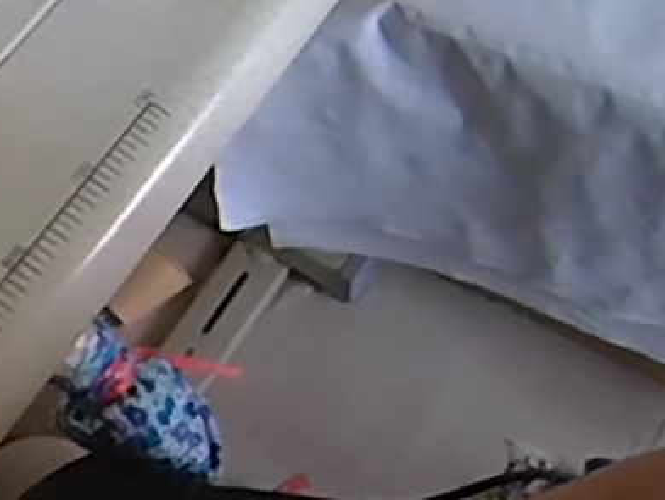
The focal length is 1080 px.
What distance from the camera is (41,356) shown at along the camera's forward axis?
503mm

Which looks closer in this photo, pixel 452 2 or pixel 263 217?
pixel 452 2

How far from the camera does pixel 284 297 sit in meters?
1.30

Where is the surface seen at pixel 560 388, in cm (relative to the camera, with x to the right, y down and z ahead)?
(25.9, 15.6, 124.8)

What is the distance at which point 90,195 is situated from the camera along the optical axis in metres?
0.53

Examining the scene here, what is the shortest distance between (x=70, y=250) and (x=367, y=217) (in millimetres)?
583

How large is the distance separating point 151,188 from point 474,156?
459 mm

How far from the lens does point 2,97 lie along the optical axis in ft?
1.73

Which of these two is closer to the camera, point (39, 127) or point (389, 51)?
point (39, 127)

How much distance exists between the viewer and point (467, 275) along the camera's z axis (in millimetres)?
1103

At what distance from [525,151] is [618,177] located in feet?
0.26

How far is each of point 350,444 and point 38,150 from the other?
788 millimetres

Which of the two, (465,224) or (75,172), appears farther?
(465,224)

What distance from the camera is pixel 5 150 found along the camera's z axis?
20.46 inches

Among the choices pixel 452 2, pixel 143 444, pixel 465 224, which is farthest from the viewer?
pixel 465 224

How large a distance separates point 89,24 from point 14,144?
0.08 m

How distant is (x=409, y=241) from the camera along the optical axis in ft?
3.57

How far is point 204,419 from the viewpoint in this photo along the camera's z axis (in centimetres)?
74.1

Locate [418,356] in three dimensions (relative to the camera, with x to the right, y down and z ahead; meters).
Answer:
(0.098, 0.121, 1.255)

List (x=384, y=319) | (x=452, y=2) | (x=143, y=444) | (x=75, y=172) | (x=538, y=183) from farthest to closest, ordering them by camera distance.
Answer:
1. (x=384, y=319)
2. (x=538, y=183)
3. (x=452, y=2)
4. (x=143, y=444)
5. (x=75, y=172)

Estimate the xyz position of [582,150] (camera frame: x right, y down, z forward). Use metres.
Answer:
(0.200, -0.080, 0.860)

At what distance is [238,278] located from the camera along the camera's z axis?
1296 millimetres

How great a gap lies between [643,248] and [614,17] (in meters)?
0.20
